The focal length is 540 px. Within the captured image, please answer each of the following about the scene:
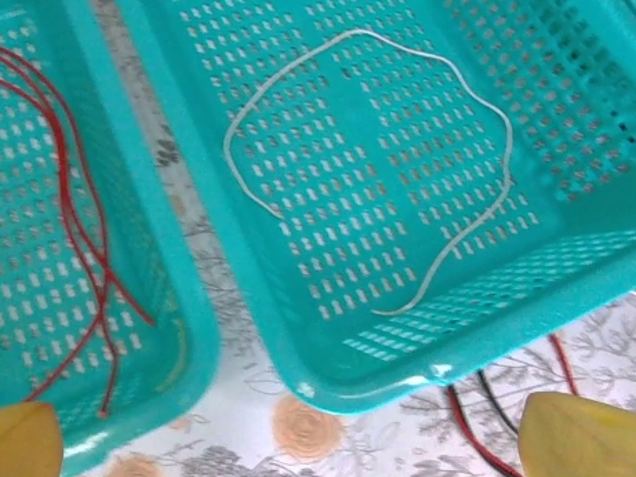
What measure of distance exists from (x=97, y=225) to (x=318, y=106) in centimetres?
17.3

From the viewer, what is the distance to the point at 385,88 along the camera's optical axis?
0.395 meters

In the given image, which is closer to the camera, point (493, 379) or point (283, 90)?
point (493, 379)

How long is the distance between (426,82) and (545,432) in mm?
351

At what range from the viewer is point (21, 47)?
367 millimetres

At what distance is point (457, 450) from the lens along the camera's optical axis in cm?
33.4

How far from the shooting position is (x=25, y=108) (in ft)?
1.168

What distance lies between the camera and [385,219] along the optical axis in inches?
14.45

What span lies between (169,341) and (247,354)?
6.1cm

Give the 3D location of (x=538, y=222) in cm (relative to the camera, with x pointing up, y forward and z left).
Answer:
(1.1, 38.1, -15.1)

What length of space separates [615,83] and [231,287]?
26.0 centimetres

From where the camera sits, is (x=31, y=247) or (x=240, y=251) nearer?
(x=240, y=251)

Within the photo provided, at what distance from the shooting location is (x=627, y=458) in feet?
0.233

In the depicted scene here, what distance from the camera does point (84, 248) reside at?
0.336 metres

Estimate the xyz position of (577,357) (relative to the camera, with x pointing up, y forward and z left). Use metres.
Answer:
(-0.077, 0.360, -0.167)

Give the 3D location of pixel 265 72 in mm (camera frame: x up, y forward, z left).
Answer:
(121, 386, 38)

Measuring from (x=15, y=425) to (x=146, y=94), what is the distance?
328 millimetres

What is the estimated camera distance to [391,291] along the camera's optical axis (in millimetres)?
353

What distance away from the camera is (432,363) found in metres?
0.239

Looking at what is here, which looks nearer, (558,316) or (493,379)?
(558,316)

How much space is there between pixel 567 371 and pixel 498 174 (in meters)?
0.138

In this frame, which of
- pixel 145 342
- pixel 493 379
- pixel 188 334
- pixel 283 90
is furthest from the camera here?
pixel 283 90

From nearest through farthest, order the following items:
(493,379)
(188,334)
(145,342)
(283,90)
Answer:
(188,334)
(145,342)
(493,379)
(283,90)
